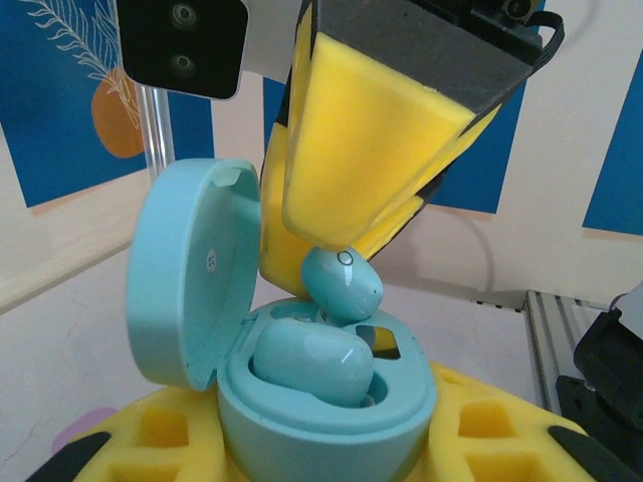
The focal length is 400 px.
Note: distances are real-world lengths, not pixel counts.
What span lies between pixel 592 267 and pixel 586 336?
1.073 feet

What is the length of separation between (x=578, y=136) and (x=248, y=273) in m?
0.614

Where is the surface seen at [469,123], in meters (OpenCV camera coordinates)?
(0.028, -0.022, 0.074)

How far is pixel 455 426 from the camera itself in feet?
0.204

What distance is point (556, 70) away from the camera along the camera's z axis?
53.7 centimetres

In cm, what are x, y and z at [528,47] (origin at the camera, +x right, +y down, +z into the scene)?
(5.6, -5.2, 10.6)

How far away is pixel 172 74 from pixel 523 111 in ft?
1.852

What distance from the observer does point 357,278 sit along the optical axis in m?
0.084

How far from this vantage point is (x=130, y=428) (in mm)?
63

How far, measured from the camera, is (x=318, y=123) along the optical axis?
0.075 m

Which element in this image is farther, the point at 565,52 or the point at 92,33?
the point at 92,33

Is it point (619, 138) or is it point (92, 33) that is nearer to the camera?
point (619, 138)

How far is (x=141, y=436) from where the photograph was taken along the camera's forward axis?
0.065m

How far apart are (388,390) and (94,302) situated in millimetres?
638

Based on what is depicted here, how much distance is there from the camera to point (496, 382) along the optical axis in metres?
0.472

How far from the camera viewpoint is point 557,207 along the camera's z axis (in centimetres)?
60.2

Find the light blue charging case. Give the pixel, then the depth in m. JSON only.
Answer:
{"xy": [323, 418], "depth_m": 0.056}
